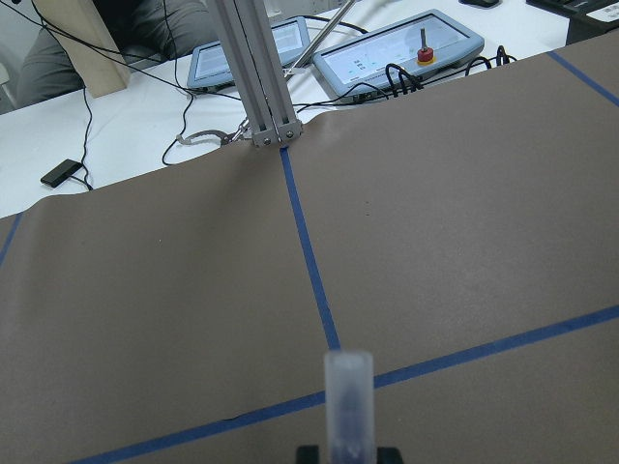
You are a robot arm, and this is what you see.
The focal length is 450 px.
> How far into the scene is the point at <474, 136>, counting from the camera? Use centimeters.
53.9 centimeters.
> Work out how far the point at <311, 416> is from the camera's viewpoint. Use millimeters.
352 millimeters.
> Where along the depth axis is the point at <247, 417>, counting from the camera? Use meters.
0.364 meters.
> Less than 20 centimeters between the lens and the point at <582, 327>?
No.
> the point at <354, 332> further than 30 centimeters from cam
Yes.
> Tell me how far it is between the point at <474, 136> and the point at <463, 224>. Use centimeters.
14.6 centimeters.
